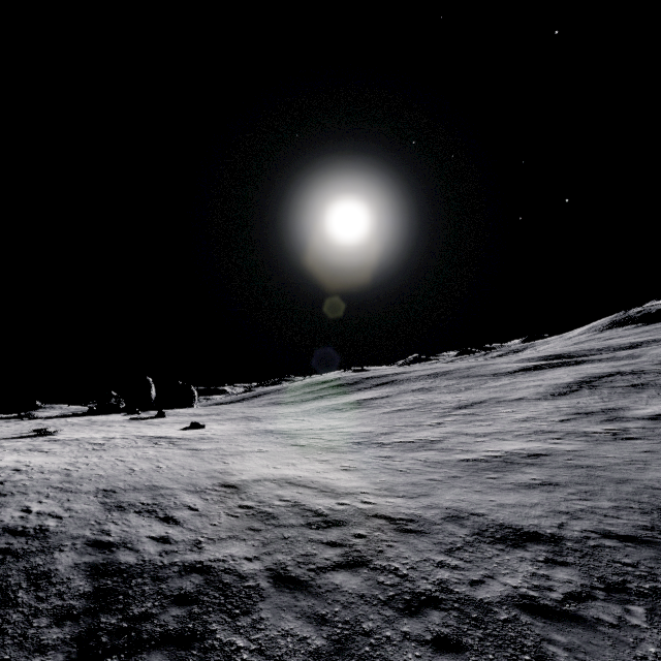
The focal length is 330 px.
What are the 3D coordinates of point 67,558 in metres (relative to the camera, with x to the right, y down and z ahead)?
(-7.33, 6.35, 9.21)

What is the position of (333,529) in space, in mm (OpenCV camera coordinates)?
(84, 6471, 10758)

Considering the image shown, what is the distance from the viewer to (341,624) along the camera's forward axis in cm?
702

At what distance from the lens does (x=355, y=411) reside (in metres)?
42.1

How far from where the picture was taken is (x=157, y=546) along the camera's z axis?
386 inches

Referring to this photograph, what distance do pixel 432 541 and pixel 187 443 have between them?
767 inches

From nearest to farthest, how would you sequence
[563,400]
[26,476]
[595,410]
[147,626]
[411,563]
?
1. [147,626]
2. [411,563]
3. [26,476]
4. [595,410]
5. [563,400]

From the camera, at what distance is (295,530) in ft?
35.3

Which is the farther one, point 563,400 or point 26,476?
point 563,400

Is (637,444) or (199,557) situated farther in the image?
(637,444)

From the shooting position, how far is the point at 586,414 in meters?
22.8

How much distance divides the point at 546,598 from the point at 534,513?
403cm

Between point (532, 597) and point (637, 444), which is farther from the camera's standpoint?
point (637, 444)

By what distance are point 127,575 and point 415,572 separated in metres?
7.46

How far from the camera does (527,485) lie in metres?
13.0

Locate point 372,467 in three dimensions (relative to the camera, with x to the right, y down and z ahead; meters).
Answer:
(2.13, 6.97, 16.84)

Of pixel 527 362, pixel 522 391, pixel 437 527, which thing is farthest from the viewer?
pixel 527 362

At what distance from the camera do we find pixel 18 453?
18.8 metres

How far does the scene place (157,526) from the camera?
11.0 metres

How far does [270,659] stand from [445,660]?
10.8 feet

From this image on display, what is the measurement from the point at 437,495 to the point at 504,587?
5248 millimetres

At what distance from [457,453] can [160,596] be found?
1476 centimetres

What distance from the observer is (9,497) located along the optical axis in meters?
12.5
